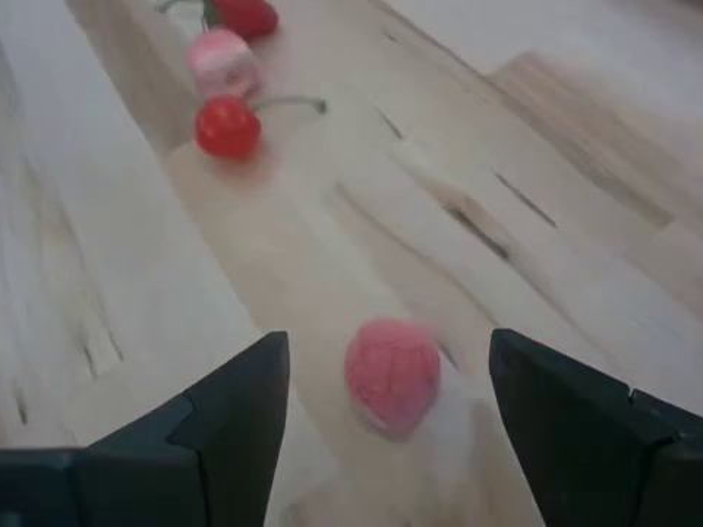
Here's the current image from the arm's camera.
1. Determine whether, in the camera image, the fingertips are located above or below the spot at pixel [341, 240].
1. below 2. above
1
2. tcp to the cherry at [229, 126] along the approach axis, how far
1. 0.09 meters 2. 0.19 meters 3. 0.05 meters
1
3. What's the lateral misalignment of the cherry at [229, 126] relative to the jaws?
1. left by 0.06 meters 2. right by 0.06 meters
1
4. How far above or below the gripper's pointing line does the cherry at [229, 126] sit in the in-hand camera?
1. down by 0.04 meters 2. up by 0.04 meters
2
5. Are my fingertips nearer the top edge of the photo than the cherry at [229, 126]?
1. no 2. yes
1
